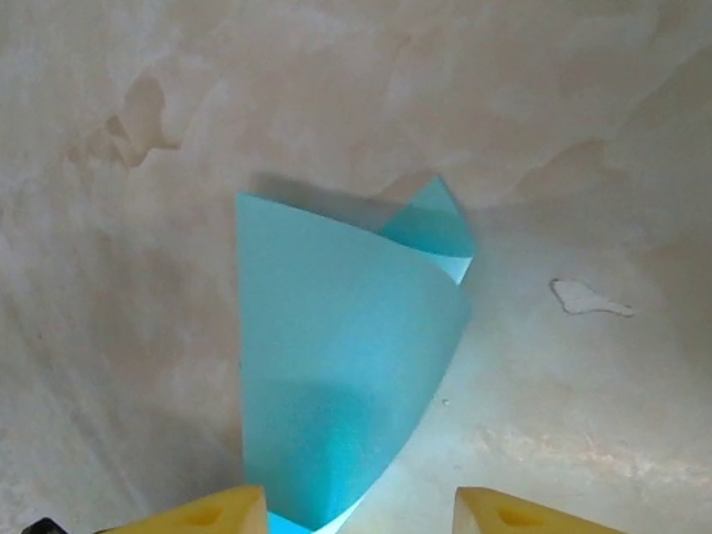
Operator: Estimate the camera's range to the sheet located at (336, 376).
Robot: Depth: 16.5 centimetres.
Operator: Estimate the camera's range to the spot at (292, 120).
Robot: Depth: 16.3 centimetres.
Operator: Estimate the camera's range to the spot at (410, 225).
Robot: Depth: 14.4 centimetres.
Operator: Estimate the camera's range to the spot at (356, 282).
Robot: Depth: 15.5 centimetres.
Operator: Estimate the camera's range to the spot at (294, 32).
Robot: Depth: 15.7 centimetres.
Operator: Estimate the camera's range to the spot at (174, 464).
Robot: Depth: 24.2 centimetres.
